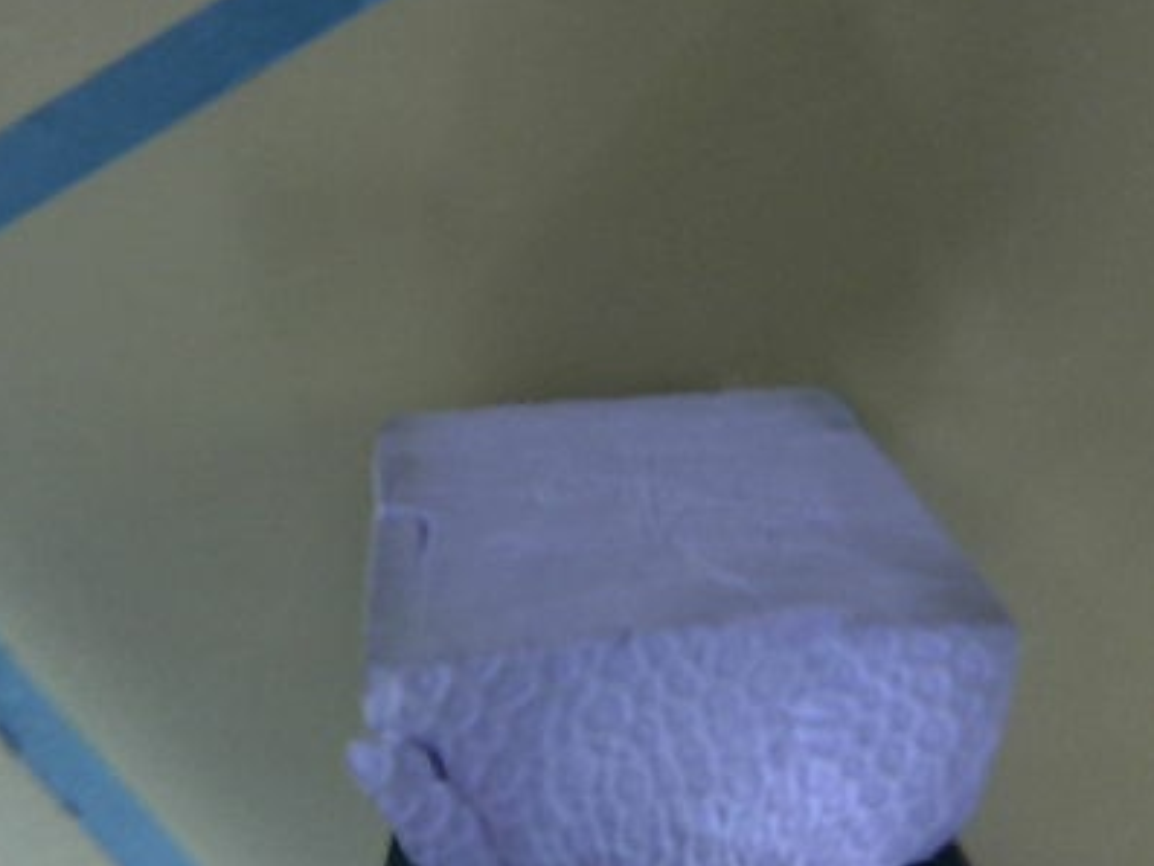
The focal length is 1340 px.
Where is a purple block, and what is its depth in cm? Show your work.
Pixel: (690, 693)
Opposite edges: (370, 723), (1001, 723)
Apparent size = 1001 - 370 = 631 px
Physical size ≈ 5.6 cm
Distance = focal length × physical size / apparent size = 1340 × 5.6 / 631 = 11.9 cm
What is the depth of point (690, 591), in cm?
12.2
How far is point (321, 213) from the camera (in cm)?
17.3
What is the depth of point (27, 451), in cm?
18.1
